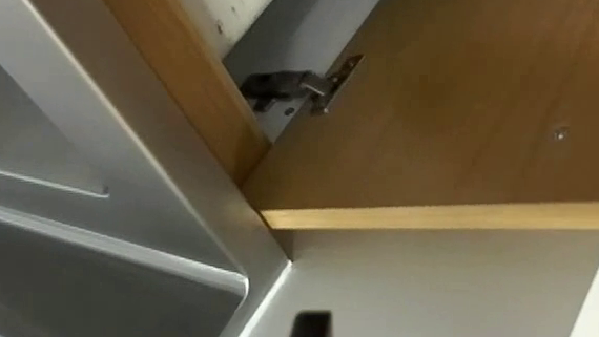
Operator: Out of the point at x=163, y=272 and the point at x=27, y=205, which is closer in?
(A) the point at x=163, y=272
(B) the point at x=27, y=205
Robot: A
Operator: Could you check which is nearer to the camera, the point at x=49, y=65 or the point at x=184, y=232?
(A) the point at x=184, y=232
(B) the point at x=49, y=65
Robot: B
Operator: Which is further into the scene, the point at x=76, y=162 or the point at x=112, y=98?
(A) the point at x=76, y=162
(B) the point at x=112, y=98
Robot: A
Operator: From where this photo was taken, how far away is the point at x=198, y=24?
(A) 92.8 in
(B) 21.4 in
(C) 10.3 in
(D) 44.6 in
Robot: B
